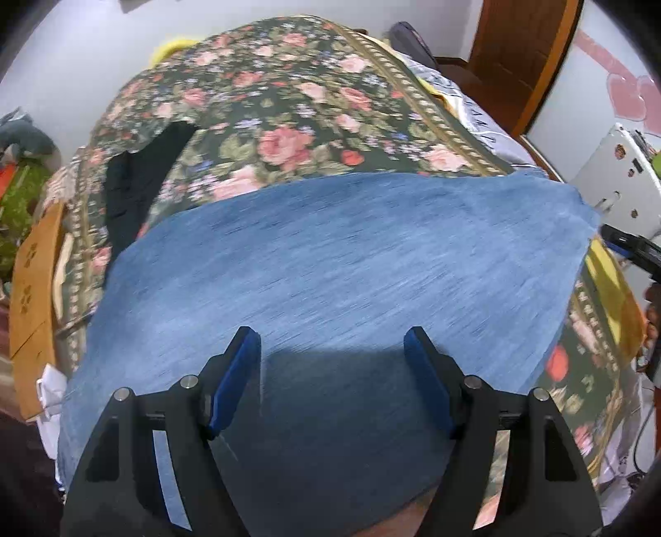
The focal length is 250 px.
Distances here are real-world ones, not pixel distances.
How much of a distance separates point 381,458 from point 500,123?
178.2 cm

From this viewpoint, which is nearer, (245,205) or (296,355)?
(296,355)

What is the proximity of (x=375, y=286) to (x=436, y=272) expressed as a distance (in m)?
0.04

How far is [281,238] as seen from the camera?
0.15 metres

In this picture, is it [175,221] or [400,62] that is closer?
[175,221]

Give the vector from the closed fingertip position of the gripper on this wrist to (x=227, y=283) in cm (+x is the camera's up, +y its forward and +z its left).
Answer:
(2.5, 0.6, 5.9)

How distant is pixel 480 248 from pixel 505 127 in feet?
5.32

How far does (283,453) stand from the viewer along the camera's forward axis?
9.2 centimetres

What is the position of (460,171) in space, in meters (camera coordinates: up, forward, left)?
(0.122, 0.280, -0.165)

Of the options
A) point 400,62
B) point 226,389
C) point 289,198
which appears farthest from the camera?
point 400,62

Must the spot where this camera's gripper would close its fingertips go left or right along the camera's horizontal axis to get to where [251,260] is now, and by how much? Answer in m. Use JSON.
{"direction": "left", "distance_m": 0.047}

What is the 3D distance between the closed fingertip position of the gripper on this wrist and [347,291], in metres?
0.02

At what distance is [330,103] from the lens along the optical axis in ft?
0.98

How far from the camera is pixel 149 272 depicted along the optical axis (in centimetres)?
14.3

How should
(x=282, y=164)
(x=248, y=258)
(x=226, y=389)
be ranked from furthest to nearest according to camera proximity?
(x=282, y=164), (x=248, y=258), (x=226, y=389)

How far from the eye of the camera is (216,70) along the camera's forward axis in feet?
1.32

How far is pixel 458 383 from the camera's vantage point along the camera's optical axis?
7.1cm

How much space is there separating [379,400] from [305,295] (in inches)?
2.60

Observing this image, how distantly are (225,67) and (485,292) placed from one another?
63.2cm

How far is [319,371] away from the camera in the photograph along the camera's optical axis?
0.367 feet

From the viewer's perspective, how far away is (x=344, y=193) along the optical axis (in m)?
0.18

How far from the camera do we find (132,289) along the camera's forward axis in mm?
138

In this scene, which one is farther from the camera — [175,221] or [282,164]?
[282,164]

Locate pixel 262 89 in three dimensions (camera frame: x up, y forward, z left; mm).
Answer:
(235, 267, 92)

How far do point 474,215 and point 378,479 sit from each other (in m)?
0.19

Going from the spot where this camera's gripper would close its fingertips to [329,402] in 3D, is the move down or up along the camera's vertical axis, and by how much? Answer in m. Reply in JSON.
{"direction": "down", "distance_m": 0.027}

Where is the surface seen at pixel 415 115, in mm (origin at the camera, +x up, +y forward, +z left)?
(242, 337, -134)
